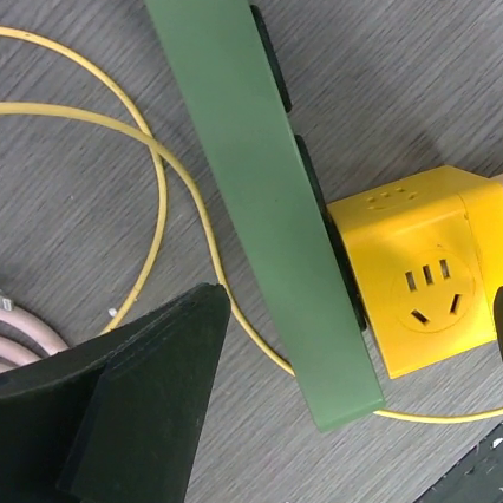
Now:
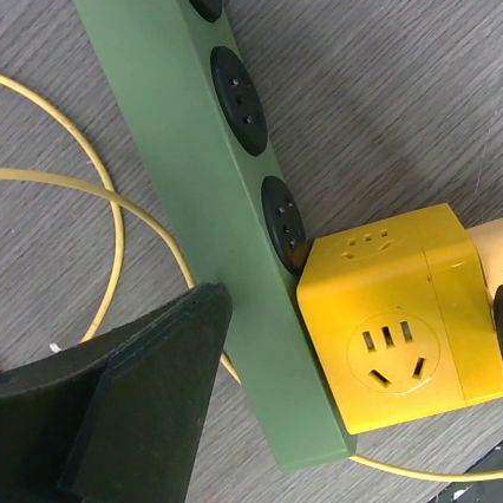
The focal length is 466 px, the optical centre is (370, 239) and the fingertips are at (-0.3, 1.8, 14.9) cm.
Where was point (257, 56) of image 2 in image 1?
[305, 18]
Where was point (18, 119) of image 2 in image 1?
[76, 86]
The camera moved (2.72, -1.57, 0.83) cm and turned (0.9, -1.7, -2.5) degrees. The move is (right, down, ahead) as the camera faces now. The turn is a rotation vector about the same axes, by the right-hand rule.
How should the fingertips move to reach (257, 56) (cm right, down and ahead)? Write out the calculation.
Match in image 1: (305, 18)
Lens distortion: small
With the camera's turn undone = (305, 18) rotated by (-0.9, 1.7, 2.5) degrees = (329, 25)
Shift in x = 329 - 257 = 72 px
Pixels from centre = 329 - 370 = -41 px
Depth = (focal length * move right - pixels from centre * move ahead) / shift = (466 * 2.72 - (-41) * 0.83) / 72 = (1267.52 - (-34.03)) / 72 = 1301.55 / 72 = 18.1 cm
Right of the camera = (x - centre x) * depth / focal length = (257 - 370) * 18.1 / 466 = -4.4 cm
Down from the camera = (y - centre y) * depth / focal length = (56 - 239) * 18.1 / 466 = -7.1 cm
Offset = (right, down, depth) - fingertips = (-4.4, -7.1, 18.1) - (-0.3, 1.8, 14.9) = (-4.1, -8.9, 3.2) cm
Is that point where the fingertips would close? no
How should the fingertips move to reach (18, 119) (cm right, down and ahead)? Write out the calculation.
Match in image 1: (76, 86)
Lens distortion: small
With the camera's turn undone = (76, 86) rotated by (-0.9, 1.7, 2.5) degrees = (103, 85)
Shift in x = 103 - 18 = 85 px
Pixels from centre = 103 - 370 = -267 px
Depth = (focal length * move right - pixels from centre * move ahead) / shift = (466 * 2.72 - (-267) * 0.83) / 85 = (1267.52 - (-221.61)) / 85 = 1489.13 / 85 = 17.5 cm
Right of the camera ~ -13.5 cm
Down from the camera ~ -4.6 cm
Offset = (right, down, depth) - fingertips = (-13.5, -4.6, 17.5) - (-0.3, 1.8, 14.9) = (-13.2, -6.4, 2.6) cm
Is that point where the fingertips would close? no
